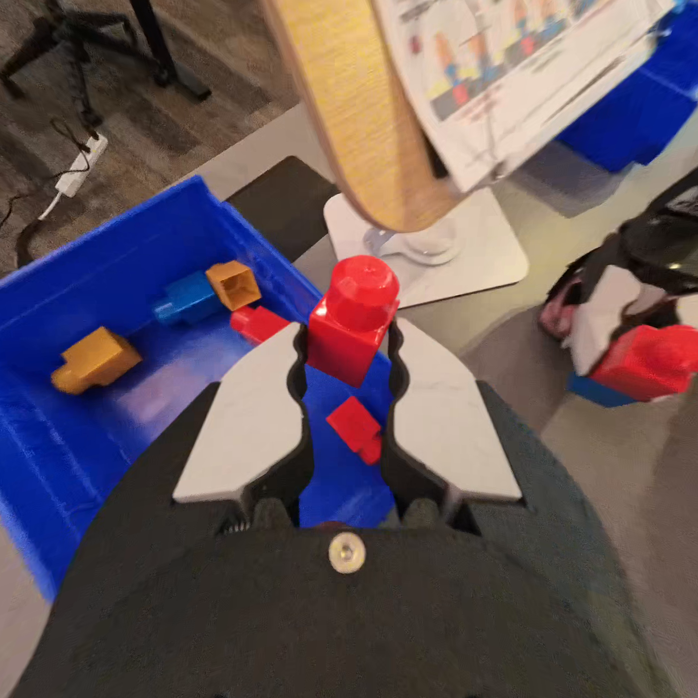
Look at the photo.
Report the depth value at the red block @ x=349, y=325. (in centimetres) 12.0 cm
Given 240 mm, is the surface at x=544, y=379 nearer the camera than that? No
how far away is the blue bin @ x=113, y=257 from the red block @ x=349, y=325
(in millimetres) 224 mm
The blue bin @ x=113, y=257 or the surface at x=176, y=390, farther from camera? The surface at x=176, y=390
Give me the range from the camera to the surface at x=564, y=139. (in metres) 0.429 m
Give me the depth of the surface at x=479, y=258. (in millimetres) 354 mm
